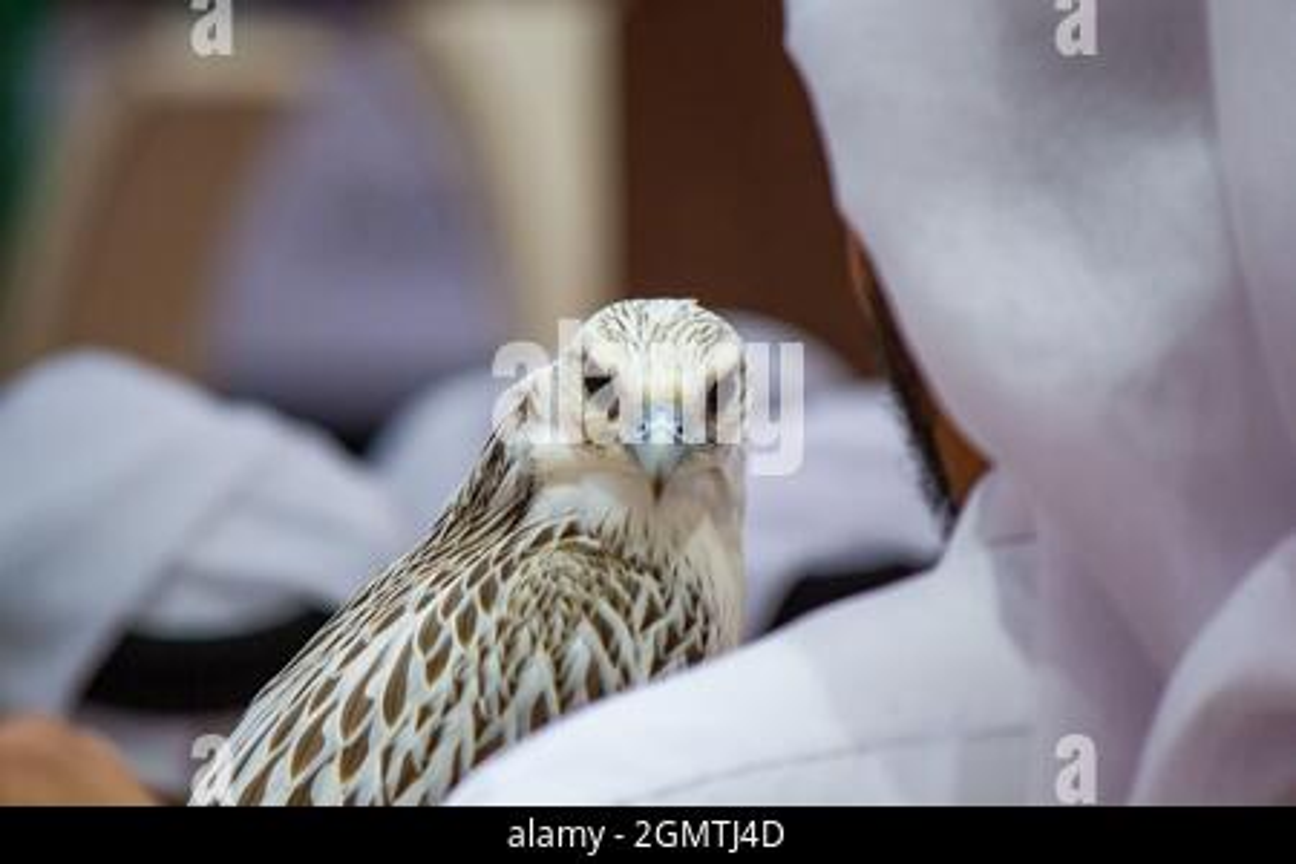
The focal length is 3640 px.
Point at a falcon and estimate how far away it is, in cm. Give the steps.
Position in the image: (528, 577)
Endpoints: (194, 802), (741, 370)
Apparent size = sqrt((741 - 194)^2 + (802 - 370)^2) = 697 px
Physical size ≈ 22.0 cm
Depth = focal length * physical size / apparent size = 3640 * 22.0 / 697 = 114.9 cm
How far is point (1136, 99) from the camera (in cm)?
106.8
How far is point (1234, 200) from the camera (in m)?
1.033
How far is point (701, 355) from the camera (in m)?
1.136
